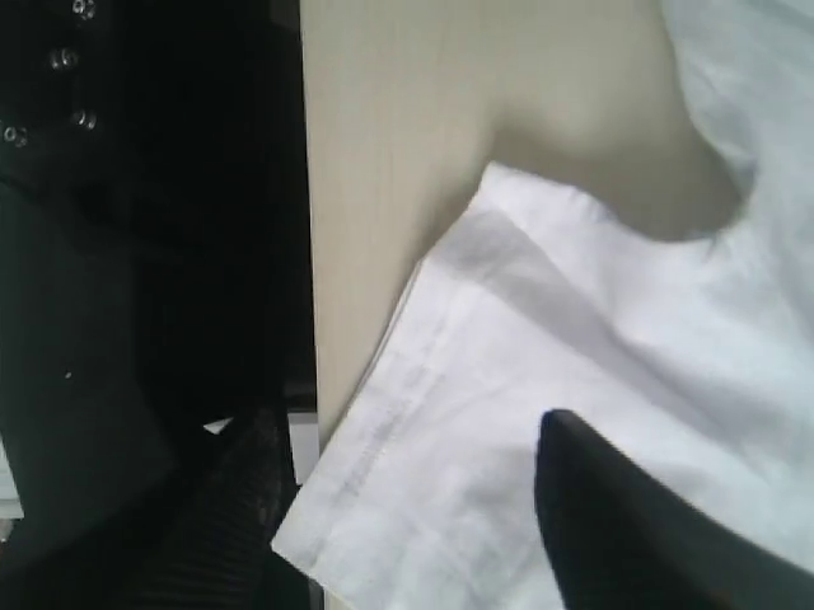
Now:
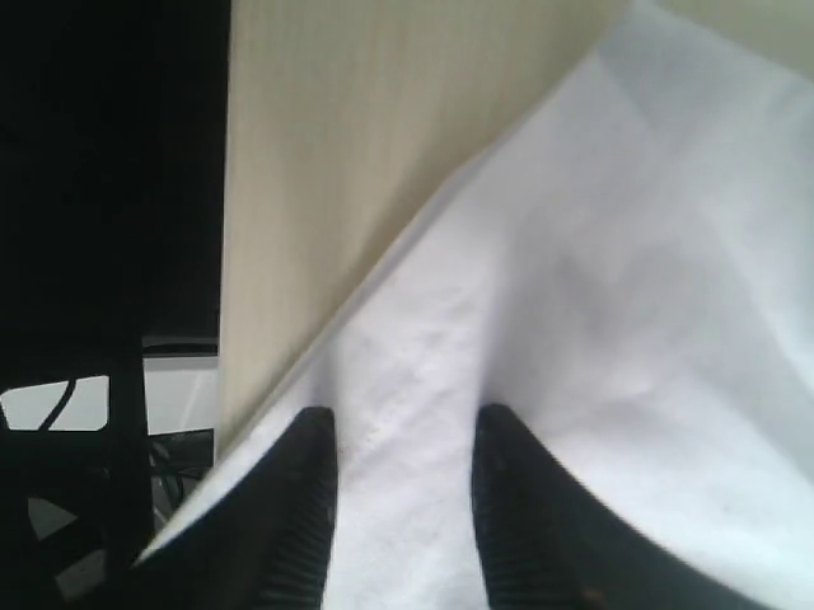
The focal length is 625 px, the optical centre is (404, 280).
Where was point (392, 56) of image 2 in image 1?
[372, 197]
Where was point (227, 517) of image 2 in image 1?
on the gripper
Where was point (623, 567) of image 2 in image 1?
on the gripper
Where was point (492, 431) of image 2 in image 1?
on the gripper
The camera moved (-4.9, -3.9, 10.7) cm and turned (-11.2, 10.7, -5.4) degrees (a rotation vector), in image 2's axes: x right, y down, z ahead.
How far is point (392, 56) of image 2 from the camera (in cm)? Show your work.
Same point in image 1: (372, 197)
Lens distortion: small
Corrected for the turn = (372, 197) rotated by (11.2, -10.7, 5.4) degrees = (263, 55)
Disparity in x = 263 - 392 = -129 px
Pixels from centre = 263 - 404 = -141 px
Depth = (focal length * move right - pixels from centre * move ahead) / disparity = (625 * (-4.9) - (-141) * 10.7) / (-129) = (-3062.5 - (-1508.7)) / (-129) = -1553.8 / (-129) = 12.0 cm
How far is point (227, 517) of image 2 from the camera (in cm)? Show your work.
Same point in image 1: it moves with the camera, so can't triangulate
Depth by eye ≈ 7.9 cm
